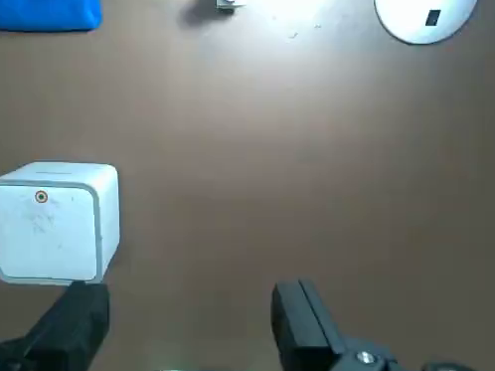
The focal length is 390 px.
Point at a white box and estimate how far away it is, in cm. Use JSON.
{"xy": [52, 210], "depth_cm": 49.0}
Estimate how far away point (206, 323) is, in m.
0.68
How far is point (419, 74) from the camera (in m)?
0.56
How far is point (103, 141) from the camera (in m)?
0.59
